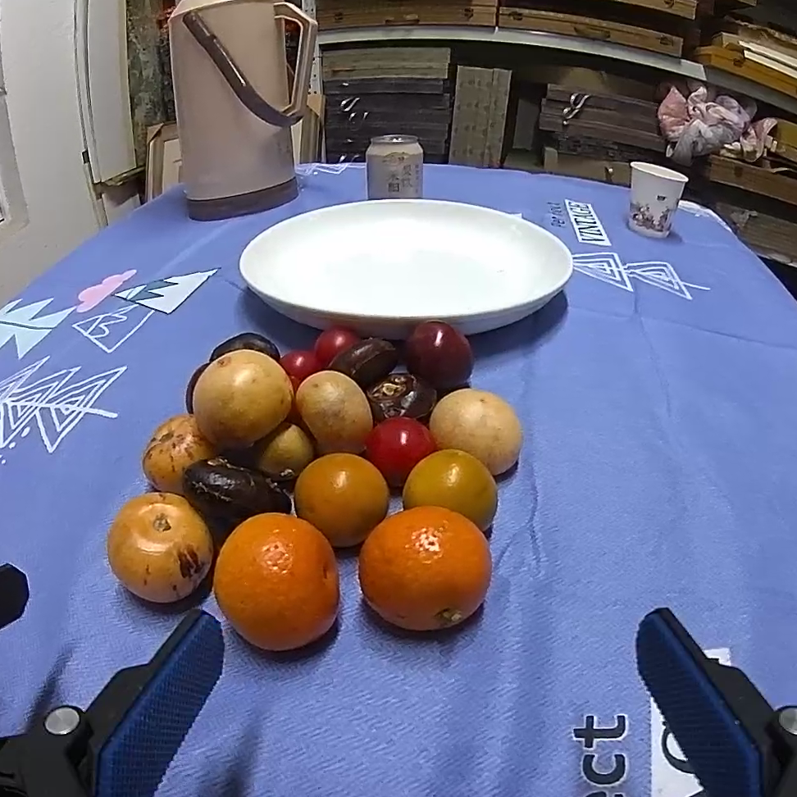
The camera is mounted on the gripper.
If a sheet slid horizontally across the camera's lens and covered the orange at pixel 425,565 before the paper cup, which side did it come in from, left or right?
left
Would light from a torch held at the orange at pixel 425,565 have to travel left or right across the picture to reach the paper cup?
right
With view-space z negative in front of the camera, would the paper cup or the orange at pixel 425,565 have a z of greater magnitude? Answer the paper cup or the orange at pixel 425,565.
the paper cup
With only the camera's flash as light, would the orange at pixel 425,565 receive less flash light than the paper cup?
no
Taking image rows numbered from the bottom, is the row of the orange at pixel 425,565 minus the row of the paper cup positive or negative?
negative
